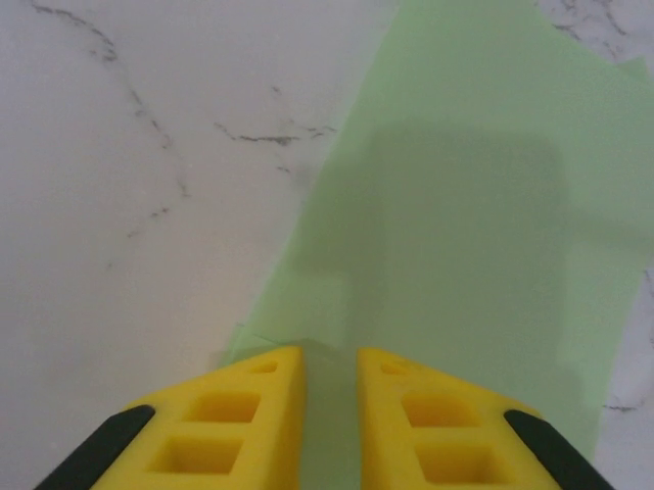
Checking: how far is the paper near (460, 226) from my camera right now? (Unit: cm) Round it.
Roughly 10 centimeters from the viewpoint.
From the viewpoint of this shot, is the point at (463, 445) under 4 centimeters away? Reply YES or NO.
NO.
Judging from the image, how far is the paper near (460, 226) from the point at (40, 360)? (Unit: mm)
That's roughly 98 millimeters.
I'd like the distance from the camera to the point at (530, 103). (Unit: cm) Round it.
About 10 centimeters.
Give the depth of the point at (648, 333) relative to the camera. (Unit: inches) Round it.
About 5 inches.
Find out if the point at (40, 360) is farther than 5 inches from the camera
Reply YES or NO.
NO.
